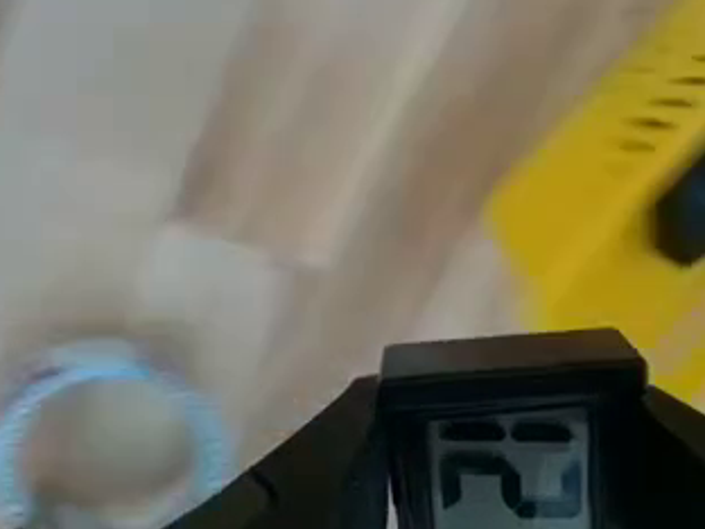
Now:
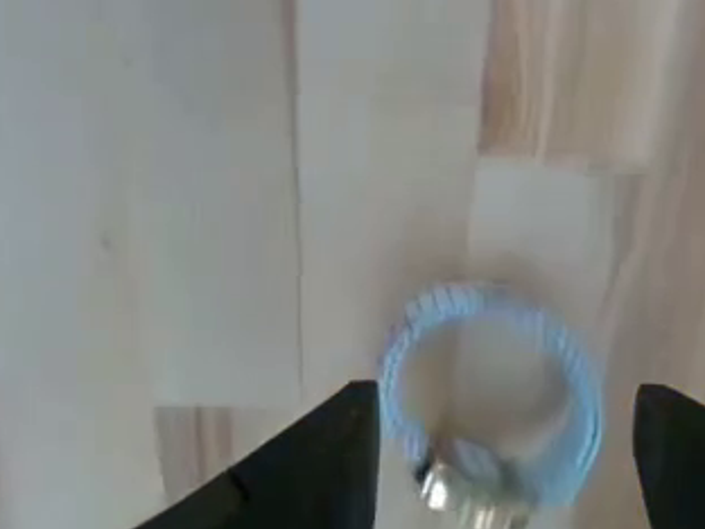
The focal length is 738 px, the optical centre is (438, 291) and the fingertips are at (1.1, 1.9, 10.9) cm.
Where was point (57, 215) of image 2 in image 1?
out of view
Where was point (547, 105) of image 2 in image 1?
[247, 189]
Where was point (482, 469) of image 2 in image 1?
out of view
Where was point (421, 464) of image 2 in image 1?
[22, 524]
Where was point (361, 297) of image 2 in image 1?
out of view
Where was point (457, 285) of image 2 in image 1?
[103, 346]
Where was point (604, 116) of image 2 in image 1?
[296, 216]
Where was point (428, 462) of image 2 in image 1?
[30, 522]
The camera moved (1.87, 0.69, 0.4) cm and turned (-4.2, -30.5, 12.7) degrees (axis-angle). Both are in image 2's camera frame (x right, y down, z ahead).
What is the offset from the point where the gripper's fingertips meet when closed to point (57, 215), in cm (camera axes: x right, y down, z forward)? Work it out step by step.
In image 1: out of view, so can't triangulate
Estimated depth ≈ 18.4 cm
Right of the camera = (x − centre x) × depth ÷ focal length = (57 − 438) × 18.4 ÷ 738 = -9.5 cm
Down from the camera = (y − centre y) × depth ÷ focal length = (215 − 291) × 18.4 ÷ 738 = -1.9 cm
Offset = (right, down, depth) − fingertips = (-9.5, -1.9, 18.4) − (1.1, 1.9, 10.9) = (-10.6, -3.8, 7.5) cm
If I closed now, would that point be between the fingertips? no
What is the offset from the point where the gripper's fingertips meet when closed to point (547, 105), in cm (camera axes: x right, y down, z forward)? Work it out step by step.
In image 1: (247, 189)
Lens distortion: small
With the camera's turn undone = (247, 189) rotated by (4.2, 30.5, -12.7) degrees = (622, 133)
Disparity in x = 622 − 547 = 75 px
Pixels from centre = 622 − 438 = 184 px
Depth = (focal length × move right − pixels from centre × move ahead) ÷ disparity = (738 × 1.87 − 184 × 0.4) ÷ 75 = (1380.06 − 73.6) ÷ 75 = 1306.46 ÷ 75 = 17.4 cm
Right of the camera = (x − centre x) × depth ÷ focal length = (547 − 438) × 17.4 ÷ 738 = 2.6 cm
Down from the camera = (y − centre y) × depth ÷ focal length = (105 − 291) × 17.4 ÷ 738 = -4.4 cm
Offset = (right, down, depth) − fingertips = (2.6, -4.4, 17.4) − (1.1, 1.9, 10.9) = (1.5, -6.3, 6.5) cm
If I closed now, would that point be between the fingertips? no
